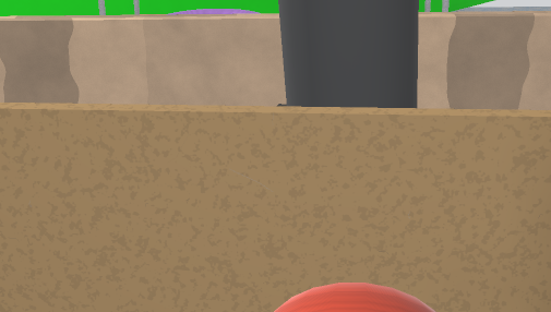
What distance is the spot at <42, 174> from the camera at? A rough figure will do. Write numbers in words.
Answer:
Three hundred twenty-eight millimetres
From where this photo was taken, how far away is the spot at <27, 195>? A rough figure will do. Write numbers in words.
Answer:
Three hundred thirty-three millimetres
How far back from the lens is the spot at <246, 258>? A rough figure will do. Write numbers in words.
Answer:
Three hundred thirty-four millimetres
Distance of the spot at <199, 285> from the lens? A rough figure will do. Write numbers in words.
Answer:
Three hundred forty-one millimetres
